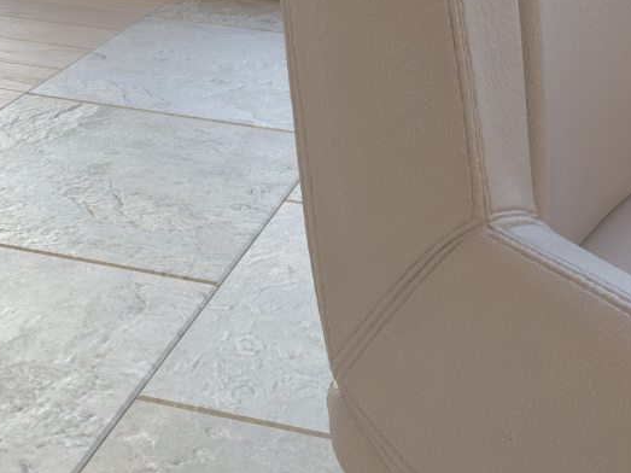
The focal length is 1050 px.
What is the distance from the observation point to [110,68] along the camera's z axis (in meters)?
2.66

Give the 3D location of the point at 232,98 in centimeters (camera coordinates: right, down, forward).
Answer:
(-19, -30, 251)

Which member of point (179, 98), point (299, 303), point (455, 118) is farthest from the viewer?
point (179, 98)

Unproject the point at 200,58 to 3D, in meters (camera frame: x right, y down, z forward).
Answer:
(-0.28, -0.42, 2.77)

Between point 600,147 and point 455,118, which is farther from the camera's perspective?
point 600,147

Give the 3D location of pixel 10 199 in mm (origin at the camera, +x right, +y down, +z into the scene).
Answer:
(-548, -65, 1948)

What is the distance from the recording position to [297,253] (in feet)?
5.95

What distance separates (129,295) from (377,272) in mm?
981

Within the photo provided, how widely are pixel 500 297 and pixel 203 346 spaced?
925 millimetres

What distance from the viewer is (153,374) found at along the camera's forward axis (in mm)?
1455

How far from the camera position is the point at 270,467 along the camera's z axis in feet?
4.17

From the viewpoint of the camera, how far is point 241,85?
2.60 metres

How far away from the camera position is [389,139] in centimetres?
70

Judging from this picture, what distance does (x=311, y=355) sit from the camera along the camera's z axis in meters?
1.52

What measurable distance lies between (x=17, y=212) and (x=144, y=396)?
2.07 feet

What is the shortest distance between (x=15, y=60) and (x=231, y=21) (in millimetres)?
655

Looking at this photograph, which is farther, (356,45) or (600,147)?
(600,147)

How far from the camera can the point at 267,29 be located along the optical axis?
303cm

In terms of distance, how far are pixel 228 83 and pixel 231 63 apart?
0.15 m

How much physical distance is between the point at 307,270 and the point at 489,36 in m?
1.07

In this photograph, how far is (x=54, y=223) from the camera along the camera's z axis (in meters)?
1.87

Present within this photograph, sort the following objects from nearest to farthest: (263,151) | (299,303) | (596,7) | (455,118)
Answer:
(455,118) → (596,7) → (299,303) → (263,151)
